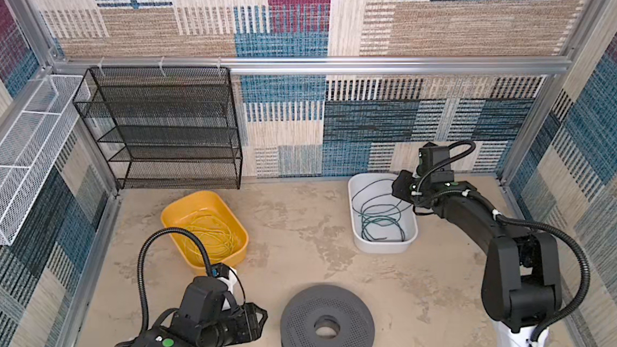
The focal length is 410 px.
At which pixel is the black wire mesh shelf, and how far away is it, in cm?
(156, 128), 112.6 cm
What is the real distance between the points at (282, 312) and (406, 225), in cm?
44.0
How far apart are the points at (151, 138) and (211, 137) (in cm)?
16.5
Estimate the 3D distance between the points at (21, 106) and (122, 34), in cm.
26.6
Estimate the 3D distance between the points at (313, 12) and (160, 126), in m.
0.505
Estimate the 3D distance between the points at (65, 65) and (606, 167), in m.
1.223
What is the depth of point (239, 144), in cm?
113.5
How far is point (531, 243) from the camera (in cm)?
61.5
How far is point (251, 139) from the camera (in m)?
1.170
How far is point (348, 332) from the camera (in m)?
0.860
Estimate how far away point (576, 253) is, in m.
0.526
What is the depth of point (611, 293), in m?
0.876
